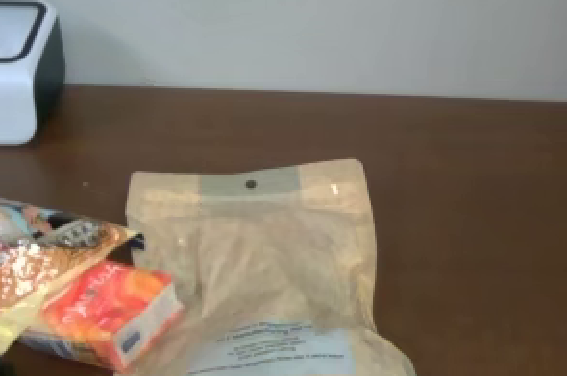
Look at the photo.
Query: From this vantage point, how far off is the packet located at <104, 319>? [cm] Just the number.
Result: 29.5
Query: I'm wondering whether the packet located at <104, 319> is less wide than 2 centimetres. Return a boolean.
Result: False
